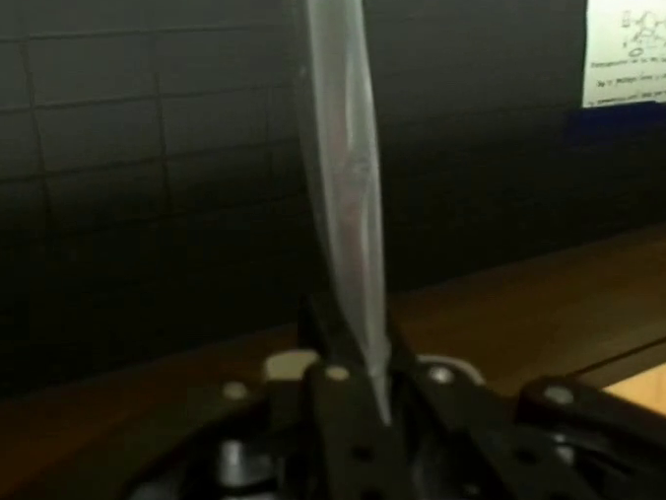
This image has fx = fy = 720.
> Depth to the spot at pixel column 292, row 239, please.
64.4 centimetres.
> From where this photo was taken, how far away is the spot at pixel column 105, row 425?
48.0 centimetres.
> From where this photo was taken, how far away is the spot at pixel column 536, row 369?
56.4 centimetres.
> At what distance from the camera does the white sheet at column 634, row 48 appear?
87.3 centimetres.
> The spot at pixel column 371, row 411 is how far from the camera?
11.4 centimetres.
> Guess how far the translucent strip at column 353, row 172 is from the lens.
14.8 centimetres.
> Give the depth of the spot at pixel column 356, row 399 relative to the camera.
11.9 centimetres.
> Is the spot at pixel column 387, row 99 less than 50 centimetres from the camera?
Nope.
